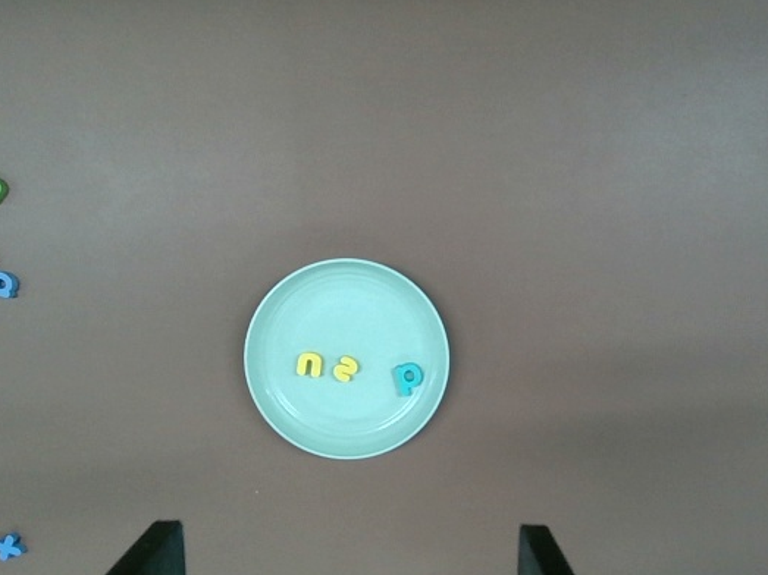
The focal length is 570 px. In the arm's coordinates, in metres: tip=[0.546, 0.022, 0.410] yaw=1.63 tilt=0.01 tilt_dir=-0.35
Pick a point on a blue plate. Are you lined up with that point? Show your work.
Blue plate: pixel (350, 313)
Spot straight below the gripper: (380, 341)
Error right in the picture ≈ -0.030 m
Error up in the picture ≈ 0.028 m
Picture right, in the arm's axes = (cos(yaw), sin(yaw)) = (cos(1.63), sin(1.63)) = (-0.059, 0.998)
Picture up, in the arm's axes = (-sin(yaw), cos(yaw)) = (-0.998, -0.059)
Move = error right × picture right + error up × picture up = -0.030 × (-0.059, 0.998) + 0.028 × (-0.998, -0.059) = (-0.026, -0.032) m
New position = tip + move = (0.546, 0.022) + (-0.026, -0.032) = (0.520, -0.010) m
Distance to move = √((-0.026)² + (-0.032)²) = 0.041 m
Lined up (within 0.02 m)? 0.041 ≥ 0.02, so no
